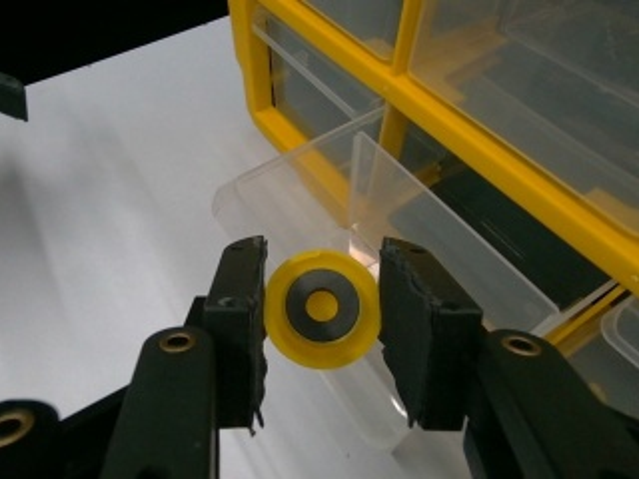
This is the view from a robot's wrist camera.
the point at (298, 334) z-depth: 0.086m
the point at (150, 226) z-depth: 0.296m
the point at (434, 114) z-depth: 0.189m
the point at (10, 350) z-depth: 0.242m
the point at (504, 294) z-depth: 0.178m
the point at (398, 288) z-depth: 0.086m
